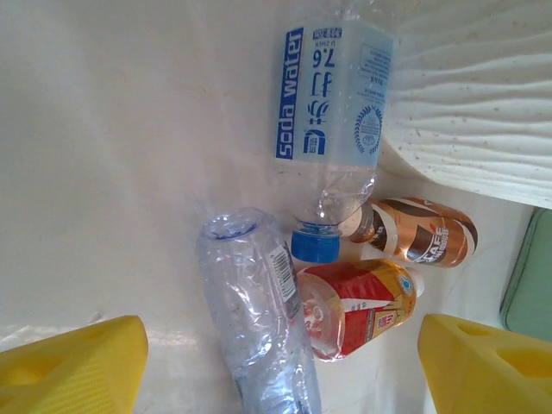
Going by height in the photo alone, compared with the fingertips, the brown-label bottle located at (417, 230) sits higher.
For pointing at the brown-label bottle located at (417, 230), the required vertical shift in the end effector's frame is down.
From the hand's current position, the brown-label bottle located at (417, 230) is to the right.
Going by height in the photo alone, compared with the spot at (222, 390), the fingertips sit higher.
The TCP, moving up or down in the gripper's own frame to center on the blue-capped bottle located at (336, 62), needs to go 63 millimetres up.
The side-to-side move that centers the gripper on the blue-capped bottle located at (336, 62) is 30 millimetres to the right.
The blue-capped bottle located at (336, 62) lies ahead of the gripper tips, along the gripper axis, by 127 millimetres.
